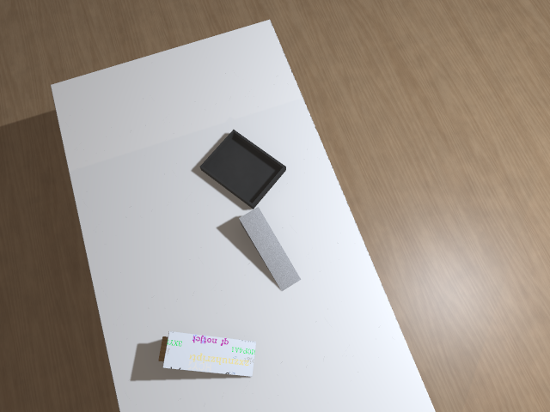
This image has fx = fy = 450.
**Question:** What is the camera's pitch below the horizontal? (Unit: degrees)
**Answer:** 71°

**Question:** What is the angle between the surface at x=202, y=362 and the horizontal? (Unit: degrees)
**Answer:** 20°

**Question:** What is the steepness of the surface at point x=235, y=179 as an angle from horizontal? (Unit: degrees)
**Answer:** 0°

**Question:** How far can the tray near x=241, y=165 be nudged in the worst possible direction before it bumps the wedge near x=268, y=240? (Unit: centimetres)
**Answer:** 1.6 cm

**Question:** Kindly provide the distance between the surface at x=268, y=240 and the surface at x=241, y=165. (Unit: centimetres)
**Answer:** 19.7 cm

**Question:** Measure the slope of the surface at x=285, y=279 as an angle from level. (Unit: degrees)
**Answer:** 16°

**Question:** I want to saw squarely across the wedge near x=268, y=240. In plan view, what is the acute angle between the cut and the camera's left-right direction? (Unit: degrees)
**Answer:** 27°

